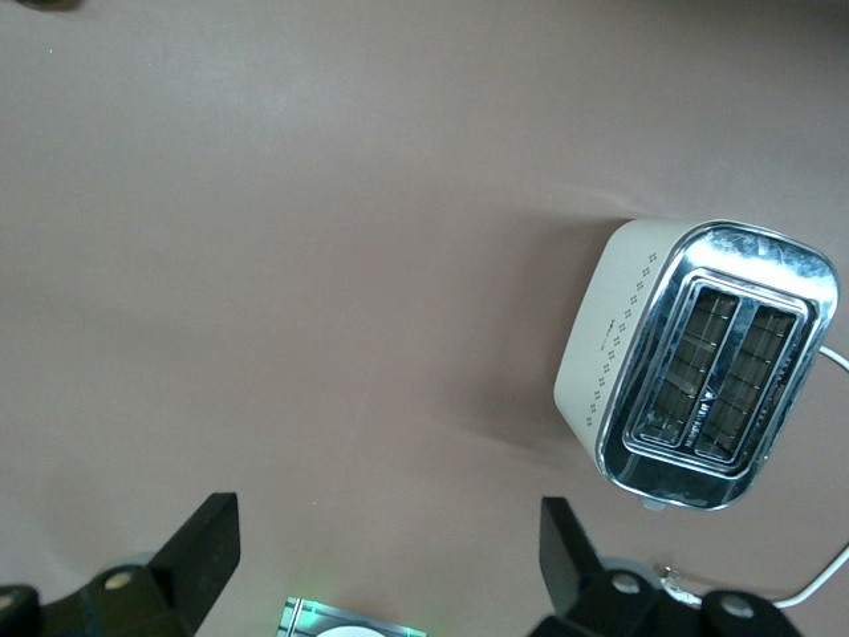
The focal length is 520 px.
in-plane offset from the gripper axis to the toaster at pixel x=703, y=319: right: 0.258 m and up: 0.027 m
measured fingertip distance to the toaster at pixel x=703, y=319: 0.390 m
